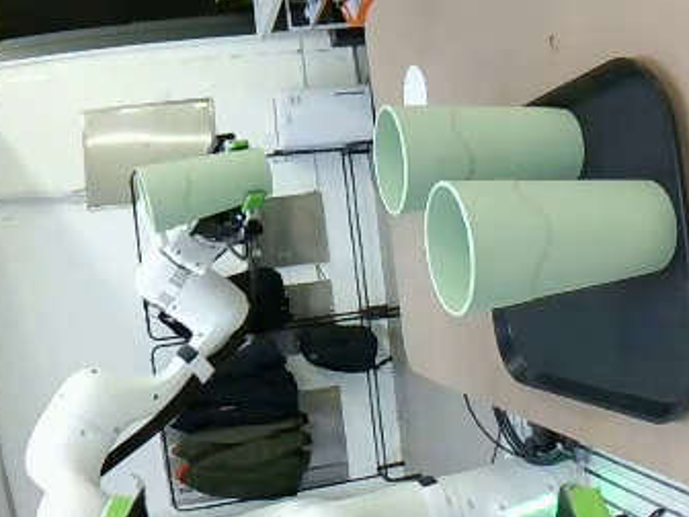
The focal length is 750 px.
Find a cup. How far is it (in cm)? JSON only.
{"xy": [433, 144], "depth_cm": 53.6}
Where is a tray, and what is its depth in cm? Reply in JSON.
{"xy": [614, 345], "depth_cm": 57.6}
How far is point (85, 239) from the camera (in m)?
4.060
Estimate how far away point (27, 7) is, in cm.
394.4
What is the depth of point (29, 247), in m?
3.986
